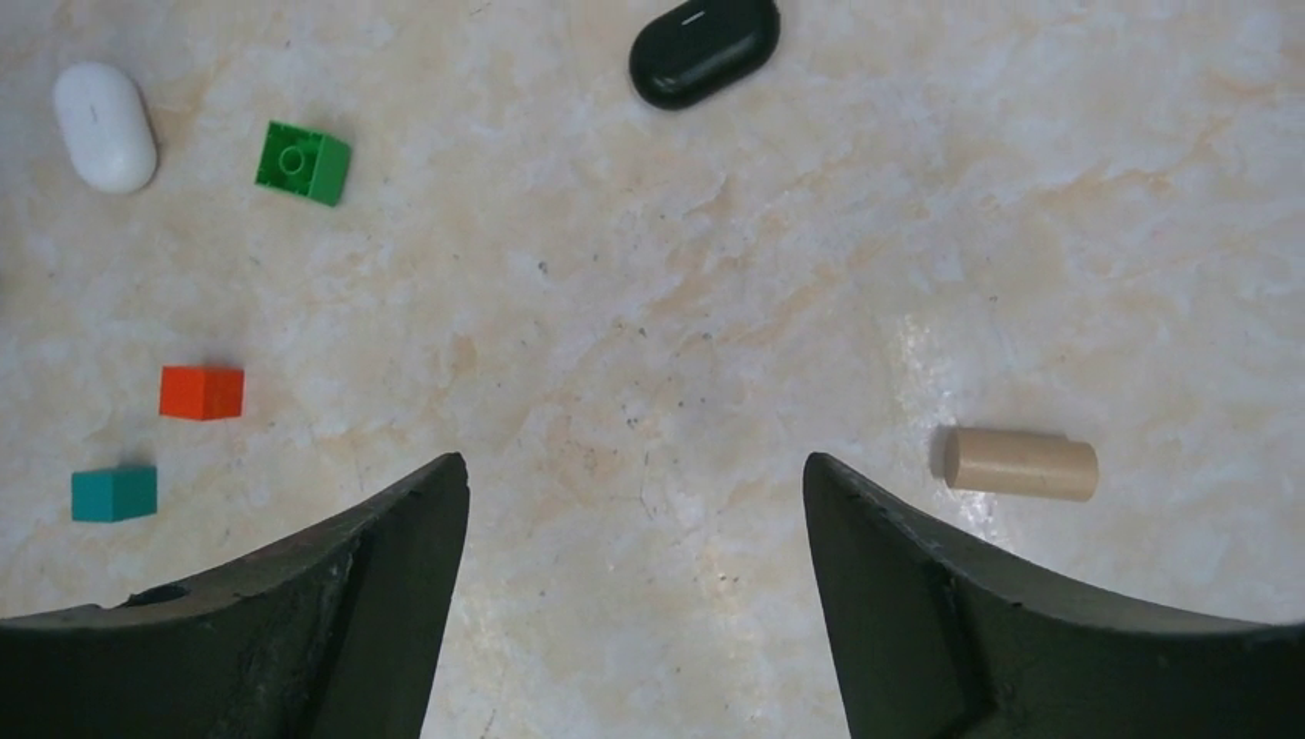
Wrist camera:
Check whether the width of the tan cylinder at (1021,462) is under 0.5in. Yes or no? No
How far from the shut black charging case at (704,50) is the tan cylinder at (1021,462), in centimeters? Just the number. 20.8
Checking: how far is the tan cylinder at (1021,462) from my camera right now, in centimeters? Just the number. 25.5
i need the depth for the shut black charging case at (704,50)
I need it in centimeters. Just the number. 27.5
